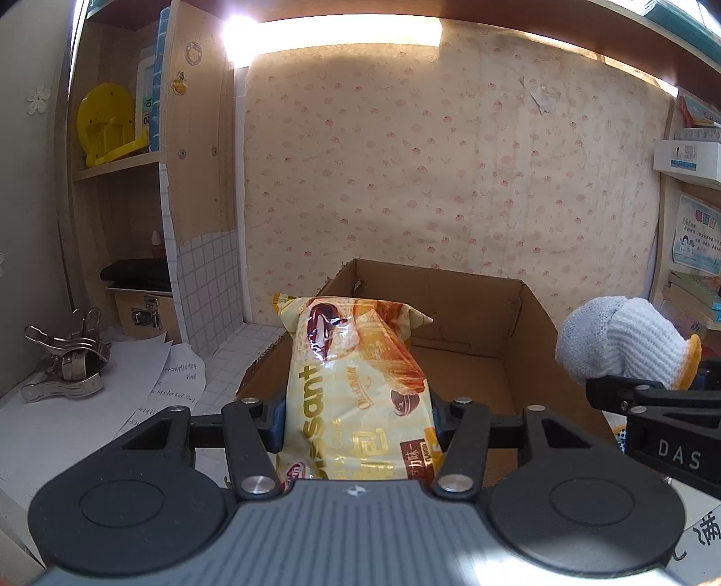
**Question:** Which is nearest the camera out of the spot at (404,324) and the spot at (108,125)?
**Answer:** the spot at (404,324)

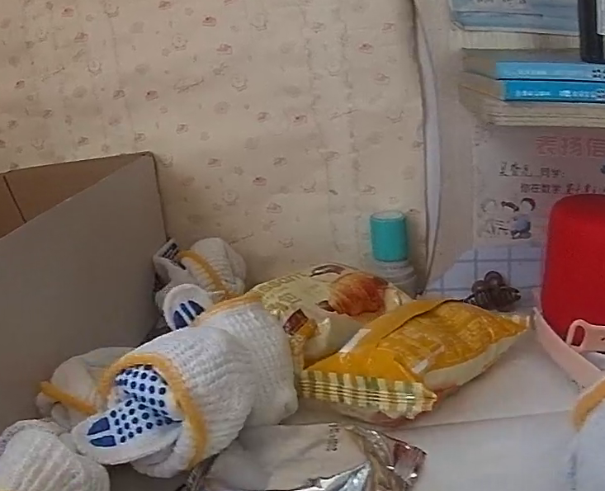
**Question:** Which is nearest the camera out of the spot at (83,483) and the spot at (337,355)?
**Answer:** the spot at (83,483)

